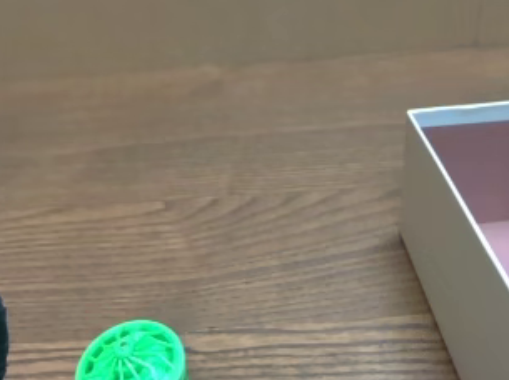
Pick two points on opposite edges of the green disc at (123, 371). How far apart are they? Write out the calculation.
Actual span ≈ 5.1 cm
Edges: (77, 371), (186, 371)
Span in pixels = 186 - 77 = 109 px
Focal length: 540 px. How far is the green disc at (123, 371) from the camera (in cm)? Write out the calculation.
Depth = focal length * actual span / span in pixels = 540 * 5.1 / 109 = 25.3 cm
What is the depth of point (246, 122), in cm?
49.0
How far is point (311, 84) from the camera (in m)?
0.550
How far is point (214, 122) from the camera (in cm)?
49.4
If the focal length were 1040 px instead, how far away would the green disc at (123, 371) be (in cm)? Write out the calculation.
Depth = focal length * actual span / span in pixels = 1040 * 5.1 / 109 = 48.7 cm
